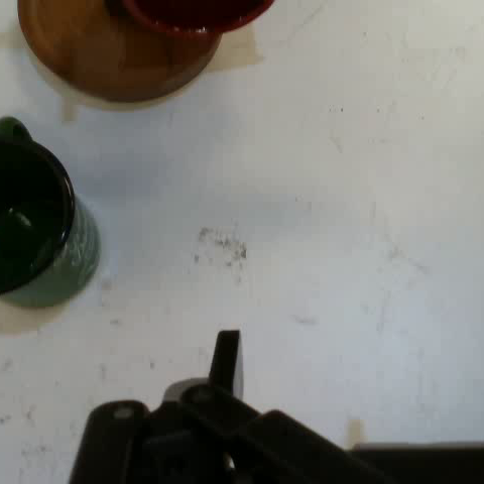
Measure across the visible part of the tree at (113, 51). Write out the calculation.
Real span ≈ 12.7 cm
Opposite edges: (32, 51), (215, 51)
Span in the image = 215 − 32 = 183 px
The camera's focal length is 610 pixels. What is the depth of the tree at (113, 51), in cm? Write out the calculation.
Depth = focal length × real span ÷ span in the image = 610 × 12.7 ÷ 183 = 42.3 cm
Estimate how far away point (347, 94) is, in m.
0.432
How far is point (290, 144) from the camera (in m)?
0.425
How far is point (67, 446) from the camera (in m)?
0.376
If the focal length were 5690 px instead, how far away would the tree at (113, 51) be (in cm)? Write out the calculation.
Depth = focal length × real span ÷ span in the image = 5690 × 12.7 ÷ 183 = 394.9 cm
